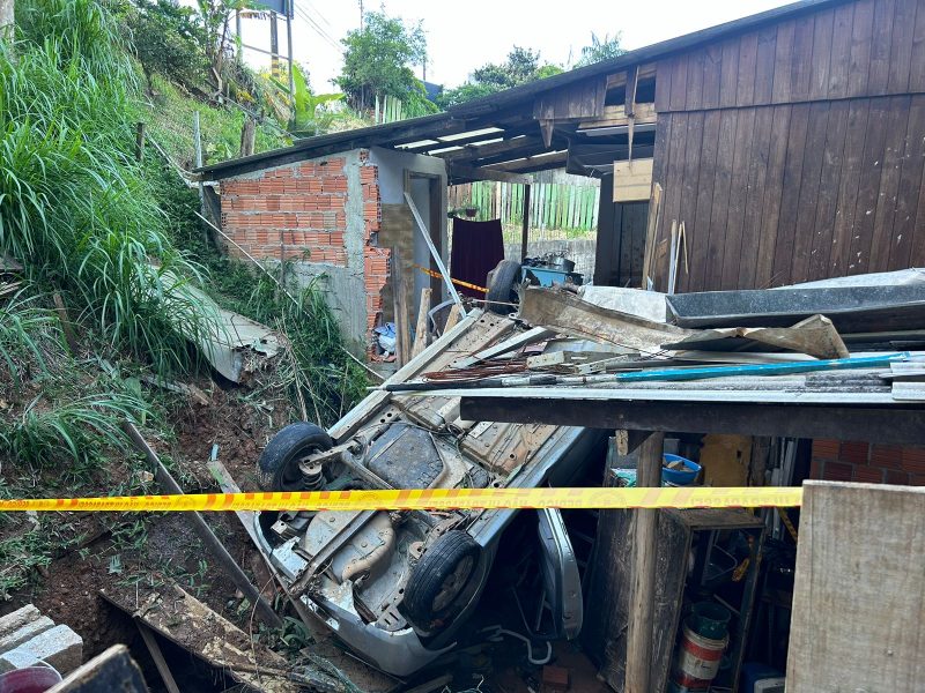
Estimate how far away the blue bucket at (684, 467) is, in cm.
434.0
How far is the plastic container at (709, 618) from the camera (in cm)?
382.9
